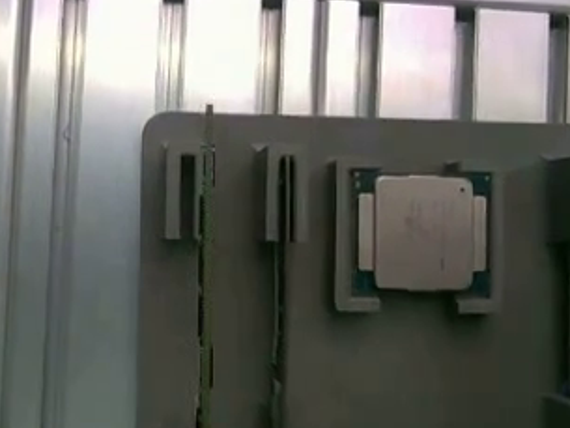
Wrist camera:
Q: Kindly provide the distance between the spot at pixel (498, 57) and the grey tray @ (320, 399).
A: roughly 157 mm
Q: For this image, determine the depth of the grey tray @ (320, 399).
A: roughly 289 mm
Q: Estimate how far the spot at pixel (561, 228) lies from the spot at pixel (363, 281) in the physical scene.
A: roughly 81 mm
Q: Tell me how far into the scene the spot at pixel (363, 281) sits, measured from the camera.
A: roughly 285 mm
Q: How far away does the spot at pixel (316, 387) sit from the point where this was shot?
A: roughly 289 mm
